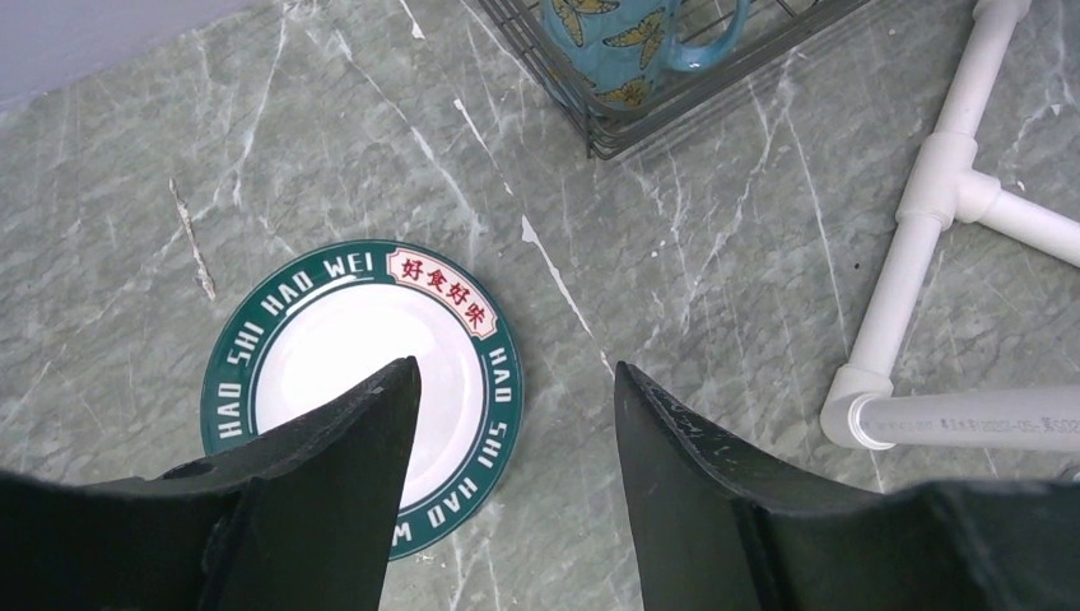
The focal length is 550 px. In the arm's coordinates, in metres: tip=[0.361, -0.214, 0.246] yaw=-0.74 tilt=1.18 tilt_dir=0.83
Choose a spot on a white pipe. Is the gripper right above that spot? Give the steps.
White pipe: pixel (1025, 419)
Spot straight below the gripper: (529, 432)
Offset right in the picture: about 0.193 m
Offset up in the picture: about -0.005 m (measured in the arm's xy plane; from this camera angle, the point appears above the landing spot)
Picture right, in the arm's axes = (cos(yaw), sin(yaw)) = (cos(-0.74), sin(-0.74)) = (0.738, -0.674)
Picture up, in the arm's axes = (-sin(yaw), cos(yaw)) = (0.674, 0.738)
Move = offset right * picture right + offset up * picture up = 0.193 * (0.738, -0.674) + (-0.005) * (0.674, 0.738) = (0.139, -0.134) m
Target = tip + move = (0.361, -0.214) + (0.139, -0.134) = (0.500, -0.348) m
Distance to move = sqrt(0.139^2 + (-0.134)^2) = 0.193 m
Lined up (within 0.02 m)? 0.193 >= 0.02, so no
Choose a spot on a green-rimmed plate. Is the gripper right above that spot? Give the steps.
Green-rimmed plate: pixel (369, 293)
Spot straight below the gripper: (529, 432)
Offset right in the picture: about -0.108 m
Offset up in the picture: about 0.088 m
Picture right, in the arm's axes = (cos(yaw), sin(yaw)) = (cos(-0.74), sin(-0.74)) = (0.738, -0.674)
Picture up, in the arm's axes = (-sin(yaw), cos(yaw)) = (0.674, 0.738)
Move = offset right * picture right + offset up * picture up = -0.108 * (0.738, -0.674) + 0.088 * (0.674, 0.738) = (-0.020, 0.138) m
Target = tip + move = (0.361, -0.214) + (-0.020, 0.138) = (0.341, -0.076) m
Distance to move = sqrt((-0.020)^2 + 0.138^2) = 0.139 m
Lined up (within 0.02 m)? 0.139 >= 0.02, so no
